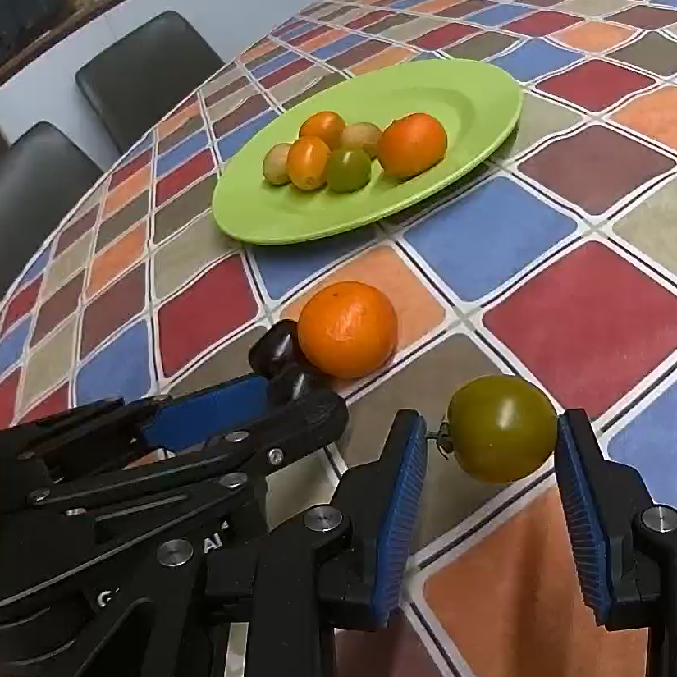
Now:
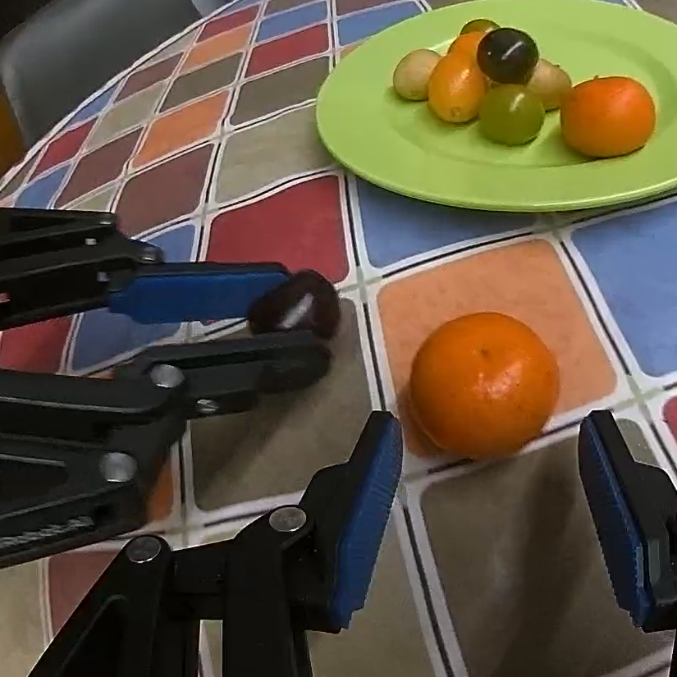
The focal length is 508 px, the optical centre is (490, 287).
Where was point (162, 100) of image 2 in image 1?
[94, 244]
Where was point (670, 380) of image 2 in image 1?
[484, 300]
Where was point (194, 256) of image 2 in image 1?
[150, 339]
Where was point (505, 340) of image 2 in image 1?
[346, 295]
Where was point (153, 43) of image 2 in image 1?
[71, 202]
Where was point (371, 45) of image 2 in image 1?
[243, 152]
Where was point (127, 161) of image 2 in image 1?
[80, 295]
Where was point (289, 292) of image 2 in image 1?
moved
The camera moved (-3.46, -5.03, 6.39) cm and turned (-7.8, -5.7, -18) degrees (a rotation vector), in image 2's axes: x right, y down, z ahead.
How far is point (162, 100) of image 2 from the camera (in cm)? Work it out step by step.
Same point in image 1: (94, 244)
Lens distortion: too large to triangulate
Depth by eye ≈ 32.5 cm
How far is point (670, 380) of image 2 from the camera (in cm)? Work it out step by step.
Same point in image 1: (484, 300)
Lens distortion: too large to triangulate
Depth by eye ≈ 15.1 cm
